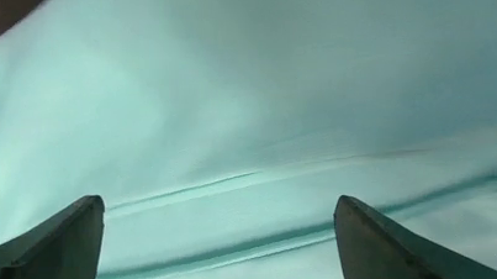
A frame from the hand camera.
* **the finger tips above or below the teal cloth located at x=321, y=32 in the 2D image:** below
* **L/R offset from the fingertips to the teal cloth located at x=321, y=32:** 33 millimeters to the right
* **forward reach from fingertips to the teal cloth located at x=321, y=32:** 45 millimeters
